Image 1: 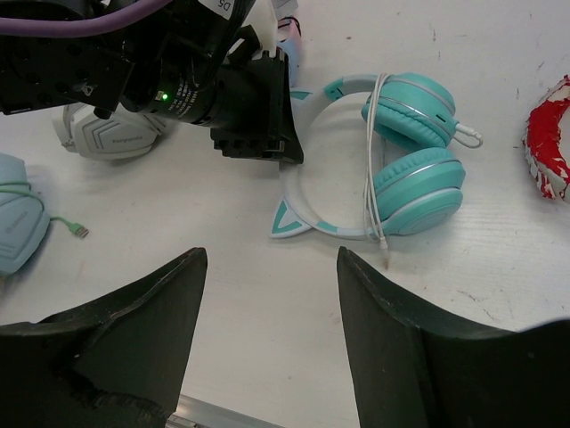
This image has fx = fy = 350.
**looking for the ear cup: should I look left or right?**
right

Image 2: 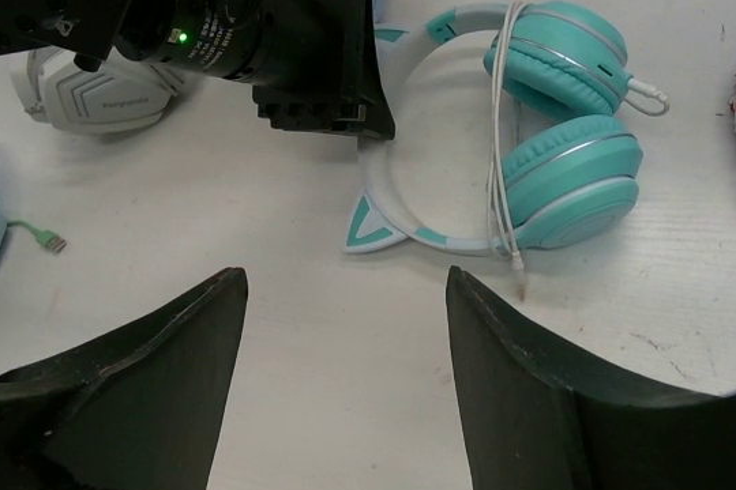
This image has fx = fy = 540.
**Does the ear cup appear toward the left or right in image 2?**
right

